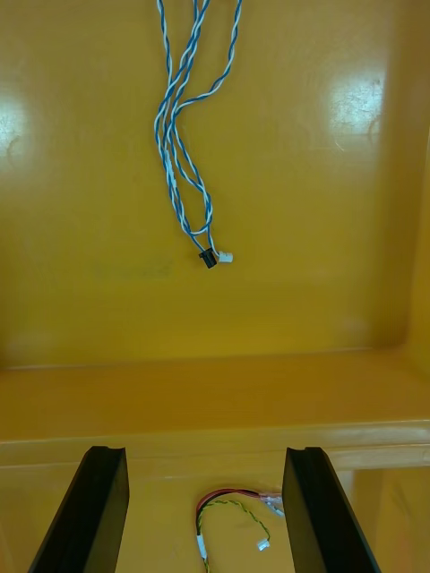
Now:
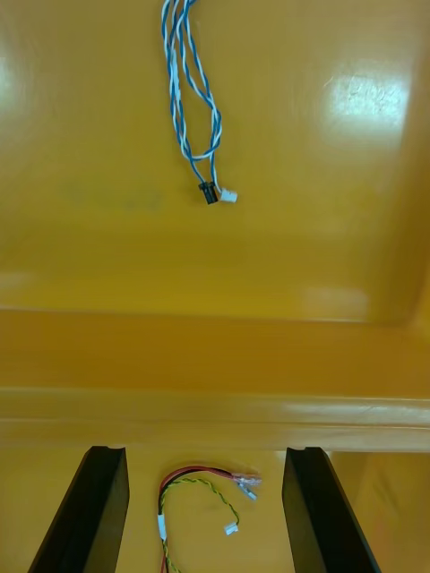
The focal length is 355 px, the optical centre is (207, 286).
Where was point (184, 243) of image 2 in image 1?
[193, 300]
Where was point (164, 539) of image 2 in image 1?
[205, 558]
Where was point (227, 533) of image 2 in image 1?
[260, 548]
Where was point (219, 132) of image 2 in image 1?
[210, 210]
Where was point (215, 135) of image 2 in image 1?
[208, 213]
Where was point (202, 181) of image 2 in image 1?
[201, 250]
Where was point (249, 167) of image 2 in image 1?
[240, 233]
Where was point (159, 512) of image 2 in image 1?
[198, 533]
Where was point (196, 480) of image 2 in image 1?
[227, 501]
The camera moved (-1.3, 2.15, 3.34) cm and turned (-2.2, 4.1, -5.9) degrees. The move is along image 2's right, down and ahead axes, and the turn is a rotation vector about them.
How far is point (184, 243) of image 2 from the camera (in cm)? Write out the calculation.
Match in image 1: (193, 300)
Lens distortion: small
Without the rotation = (193, 300) rotated by (2.2, -4.1, 5.9) degrees = (167, 284)
Parallax in y = 284 − 243 = 41 px
Pixels from centre = 284 − 286 = -2 px
Depth = (focal length × move down − pixels from centre × move ahead) ÷ parallax = (355 × 2.15 − (-2) × 3.34) ÷ 41 = (763.25 − (-6.68)) ÷ 41 = 769.93 ÷ 41 = 18.8 cm
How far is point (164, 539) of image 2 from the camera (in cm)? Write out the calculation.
Match in image 1: (205, 558)
Lens distortion: too large to triangulate
Estimated depth ≈ 26.3 cm
